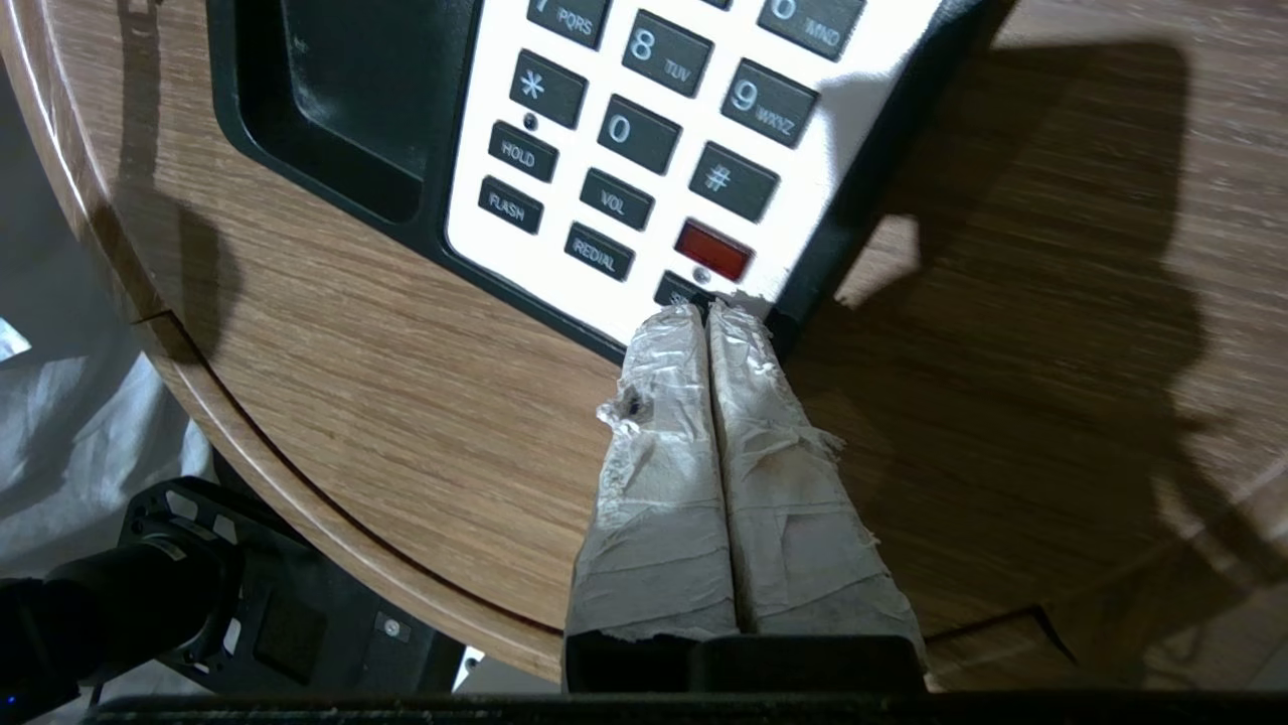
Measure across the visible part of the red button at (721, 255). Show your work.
Real size ≈ 1.4 cm
Opposite edges: (680, 235), (745, 267)
Size in pixels = √((745 − 680)² + (267 − 235)²) = 72 px
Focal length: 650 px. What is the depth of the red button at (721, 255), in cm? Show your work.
Depth = focal length × real size / size in pixels = 650 × 1.4 / 72 = 12.6 cm
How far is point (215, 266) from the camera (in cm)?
21.3
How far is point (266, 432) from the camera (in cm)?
23.5
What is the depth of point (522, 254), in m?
0.140
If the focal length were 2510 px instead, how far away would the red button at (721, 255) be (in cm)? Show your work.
Depth = focal length × real size / size in pixels = 2510 × 1.4 / 72 = 48.8 cm
